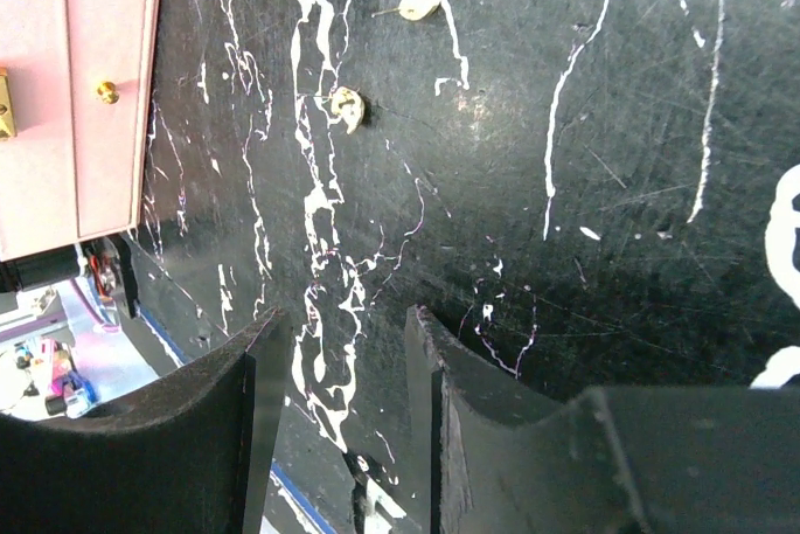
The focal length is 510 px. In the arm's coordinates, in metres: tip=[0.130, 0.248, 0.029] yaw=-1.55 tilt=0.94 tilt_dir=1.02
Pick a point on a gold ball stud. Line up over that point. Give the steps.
Gold ball stud: pixel (106, 90)
Going straight down, the gripper lands at: (390, 298)
Gap right in the image ≈ -0.161 m
Gap up in the image ≈ 0.053 m
Image right, in the arm's axes = (cos(yaw), sin(yaw)) = (cos(-1.55), sin(-1.55)) = (0.021, -1.000)
Image up, in the arm's axes = (-sin(yaw), cos(yaw)) = (1.000, 0.021)
Move = gap right × image right + gap up × image up = -0.161 × (0.021, -1.000) + 0.053 × (1.000, 0.021) = (0.050, 0.162) m
Target = tip + move = (0.130, 0.248) + (0.050, 0.162) = (0.180, 0.410) m
Length of the move = √(0.050² + 0.162²) = 0.170 m
Lined up already (within 0.02 m)? 0.170 ≥ 0.02, so no
